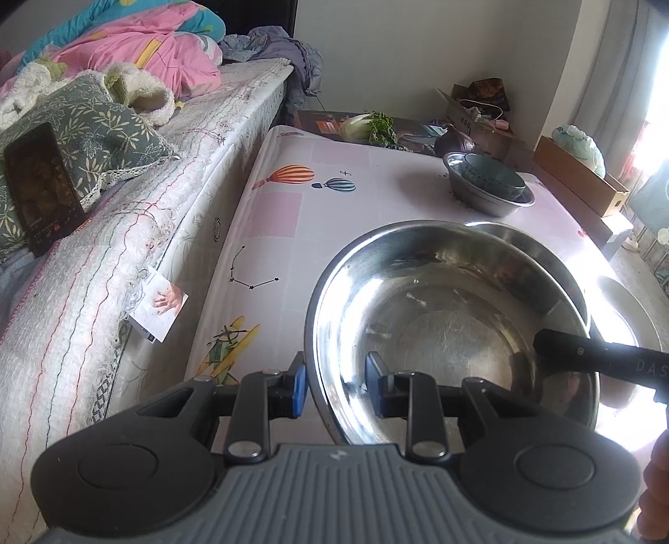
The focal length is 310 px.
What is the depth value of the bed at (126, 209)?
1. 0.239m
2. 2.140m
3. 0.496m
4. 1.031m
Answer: 1.
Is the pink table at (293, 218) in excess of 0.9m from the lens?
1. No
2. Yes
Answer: 1.
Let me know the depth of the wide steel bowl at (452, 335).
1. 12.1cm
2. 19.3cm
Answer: 2.
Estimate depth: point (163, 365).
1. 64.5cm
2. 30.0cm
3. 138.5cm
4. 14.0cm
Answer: 2.
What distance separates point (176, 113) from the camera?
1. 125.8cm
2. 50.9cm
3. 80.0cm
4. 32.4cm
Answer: 2.
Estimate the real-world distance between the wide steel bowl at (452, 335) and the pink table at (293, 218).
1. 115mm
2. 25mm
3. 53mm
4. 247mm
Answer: 4.
